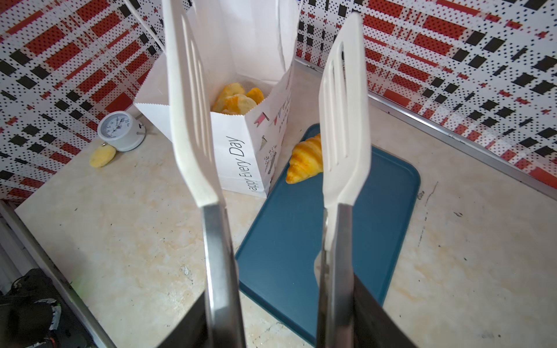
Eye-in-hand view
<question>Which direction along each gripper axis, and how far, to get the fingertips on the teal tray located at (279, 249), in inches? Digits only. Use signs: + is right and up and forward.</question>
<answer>(-0.1, -8.6, +8.6)</answer>
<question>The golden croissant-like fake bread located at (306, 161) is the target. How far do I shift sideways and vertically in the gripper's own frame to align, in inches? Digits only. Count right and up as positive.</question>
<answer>(+2.1, -3.1)</answer>
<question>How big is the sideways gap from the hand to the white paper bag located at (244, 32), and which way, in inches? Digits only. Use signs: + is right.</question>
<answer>-2.3</answer>
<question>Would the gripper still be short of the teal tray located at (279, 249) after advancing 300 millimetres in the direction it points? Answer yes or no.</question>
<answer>No.</answer>
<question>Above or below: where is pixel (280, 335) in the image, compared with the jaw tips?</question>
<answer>Below.</answer>
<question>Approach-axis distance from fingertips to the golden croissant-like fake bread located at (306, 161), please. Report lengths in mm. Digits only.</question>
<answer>306</answer>
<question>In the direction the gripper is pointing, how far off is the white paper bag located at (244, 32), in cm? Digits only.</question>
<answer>31.8</answer>
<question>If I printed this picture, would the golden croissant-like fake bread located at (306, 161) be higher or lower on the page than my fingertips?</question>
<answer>Higher.</answer>
